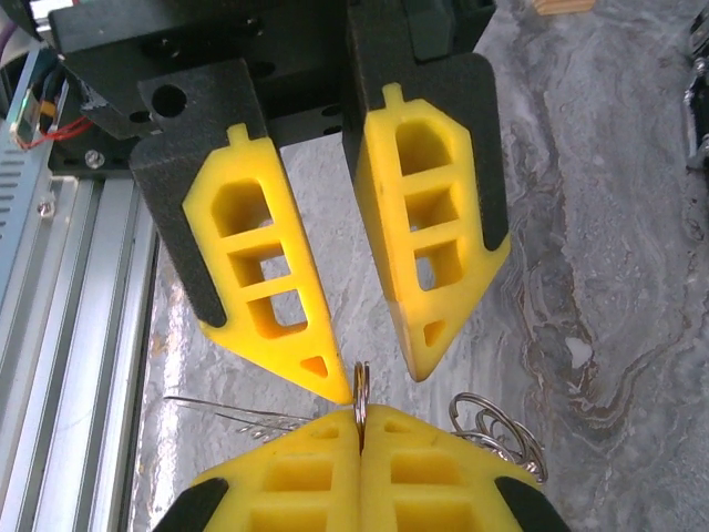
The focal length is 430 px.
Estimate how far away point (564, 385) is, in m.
0.289
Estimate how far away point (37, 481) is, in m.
0.245
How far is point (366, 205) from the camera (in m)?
0.112
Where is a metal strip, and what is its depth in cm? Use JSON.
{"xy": [72, 462], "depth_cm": 25.0}
